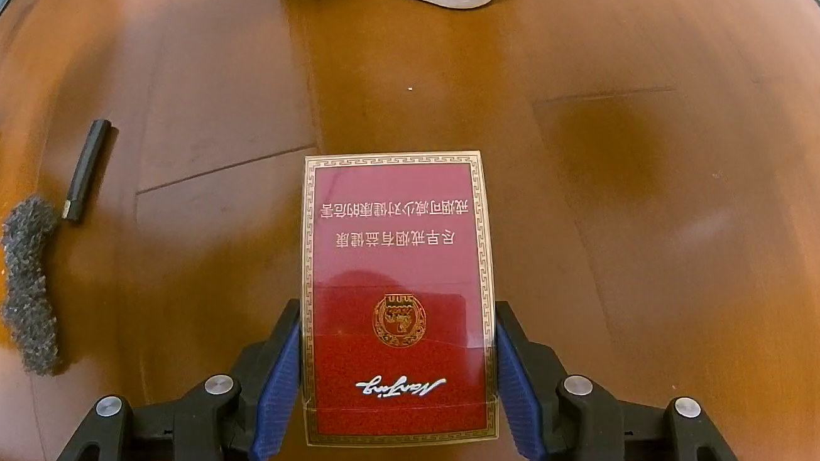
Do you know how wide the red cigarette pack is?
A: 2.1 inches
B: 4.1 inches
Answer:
A
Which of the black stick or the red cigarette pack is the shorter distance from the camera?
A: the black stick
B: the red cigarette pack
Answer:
B
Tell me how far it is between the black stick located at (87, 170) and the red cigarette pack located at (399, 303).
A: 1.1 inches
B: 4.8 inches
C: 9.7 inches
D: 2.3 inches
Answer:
C
